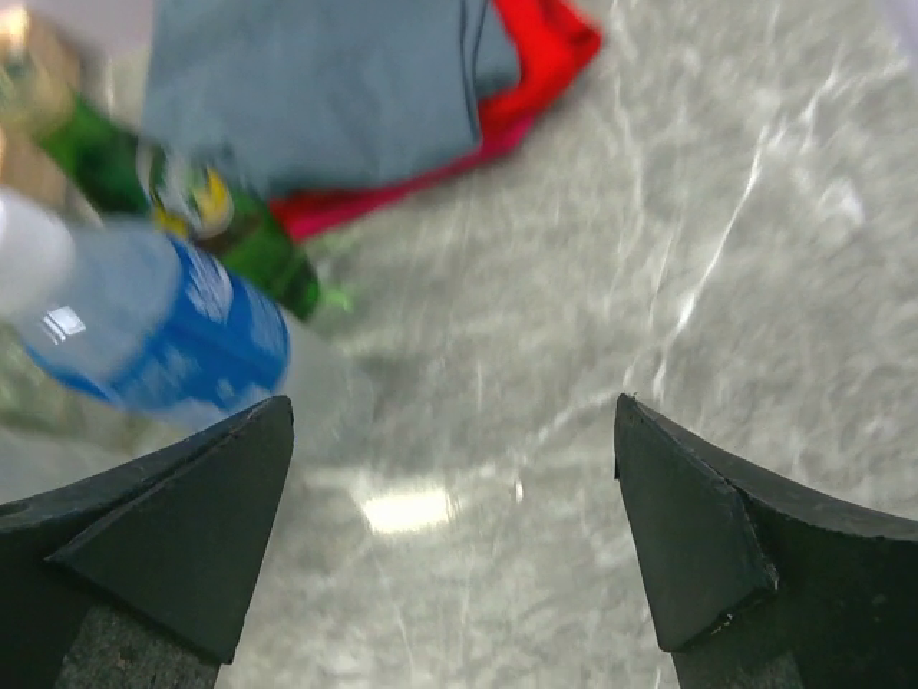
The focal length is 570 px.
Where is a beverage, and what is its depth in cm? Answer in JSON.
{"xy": [125, 172], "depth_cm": 23.1}
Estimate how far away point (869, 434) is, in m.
0.262
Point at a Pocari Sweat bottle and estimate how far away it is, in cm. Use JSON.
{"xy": [129, 315], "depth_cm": 16.8}
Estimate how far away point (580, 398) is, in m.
0.299
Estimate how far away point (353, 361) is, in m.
0.336
